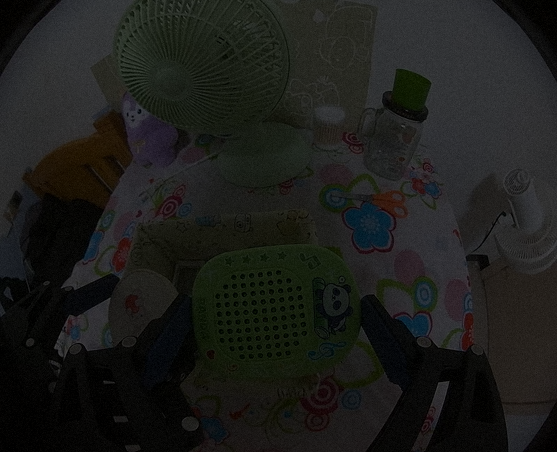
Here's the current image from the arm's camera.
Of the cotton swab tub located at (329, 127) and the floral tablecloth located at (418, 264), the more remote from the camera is the cotton swab tub.
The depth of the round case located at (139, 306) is 0.128 meters.
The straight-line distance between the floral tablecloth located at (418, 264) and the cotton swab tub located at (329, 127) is 0.264 meters.
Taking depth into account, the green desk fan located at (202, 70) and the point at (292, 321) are 0.205 meters apart.
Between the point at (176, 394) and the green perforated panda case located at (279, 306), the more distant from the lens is the green perforated panda case located at (279, 306).
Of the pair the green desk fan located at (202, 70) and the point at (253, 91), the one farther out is the point at (253, 91).
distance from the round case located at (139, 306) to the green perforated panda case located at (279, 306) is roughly 0.104 meters
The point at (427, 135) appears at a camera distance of 0.363 meters.
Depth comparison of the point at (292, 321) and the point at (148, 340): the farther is the point at (292, 321).
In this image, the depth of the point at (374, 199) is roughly 0.313 meters.
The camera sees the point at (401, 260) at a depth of 0.261 meters.
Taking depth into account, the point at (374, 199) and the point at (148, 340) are 0.337 meters apart.
